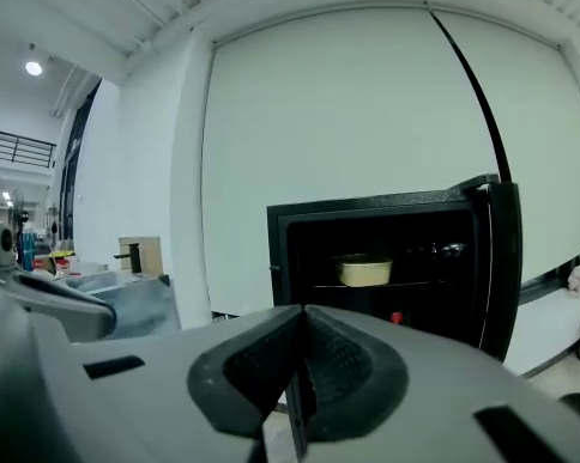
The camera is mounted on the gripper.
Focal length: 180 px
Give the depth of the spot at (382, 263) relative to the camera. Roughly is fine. 35 centimeters
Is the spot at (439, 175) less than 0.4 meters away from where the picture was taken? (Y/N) N
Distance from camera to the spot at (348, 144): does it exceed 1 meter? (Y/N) N
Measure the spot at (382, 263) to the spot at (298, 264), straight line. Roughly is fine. 17 centimeters
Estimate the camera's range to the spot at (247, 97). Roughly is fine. 98 centimeters
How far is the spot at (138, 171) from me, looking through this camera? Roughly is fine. 101 centimeters
